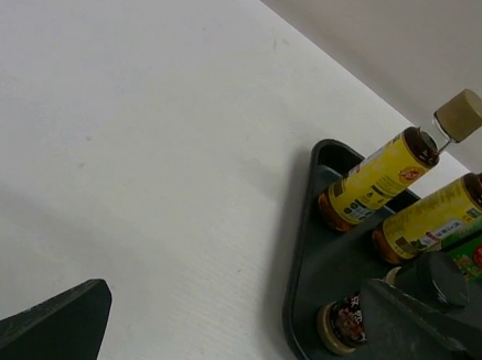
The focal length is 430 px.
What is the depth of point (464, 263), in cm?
39.7
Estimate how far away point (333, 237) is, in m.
0.390
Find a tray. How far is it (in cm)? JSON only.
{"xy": [332, 263], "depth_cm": 37.3}
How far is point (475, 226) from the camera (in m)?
0.390
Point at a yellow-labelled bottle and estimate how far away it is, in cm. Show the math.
Position in the image: (385, 174)
Edge pixels: (389, 142), (417, 179)
Size in pixels = sqrt((417 - 389)**2 + (179 - 142)**2) = 46 px
True size ~ 3.6 cm
Distance = focal length * true size / size in pixels = 430 * 3.6 / 46 = 33.7 cm
